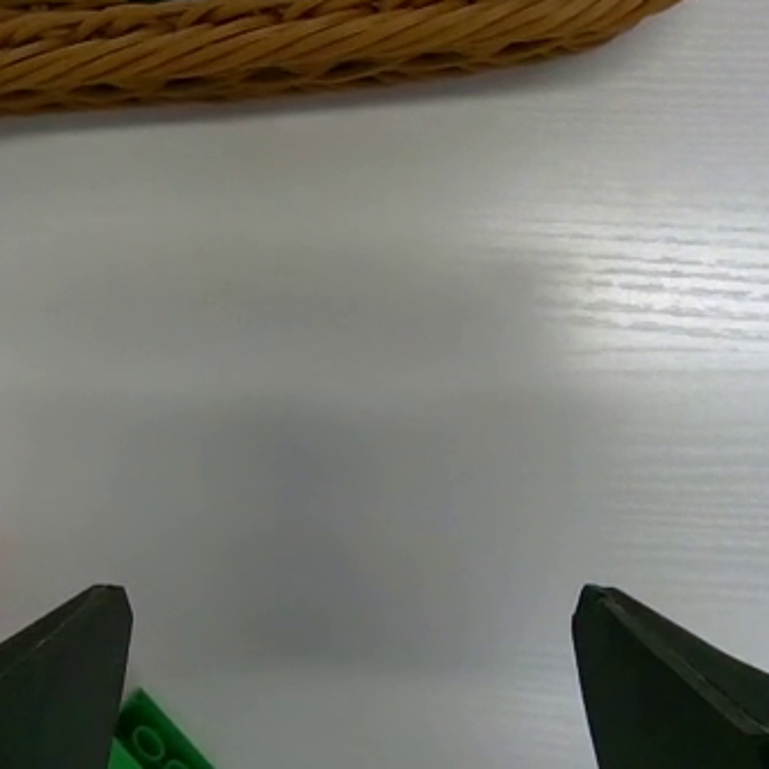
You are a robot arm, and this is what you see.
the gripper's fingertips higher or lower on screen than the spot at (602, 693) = higher
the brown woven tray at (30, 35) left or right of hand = left
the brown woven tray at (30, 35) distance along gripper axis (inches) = 5.9
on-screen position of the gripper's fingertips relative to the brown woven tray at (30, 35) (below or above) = below
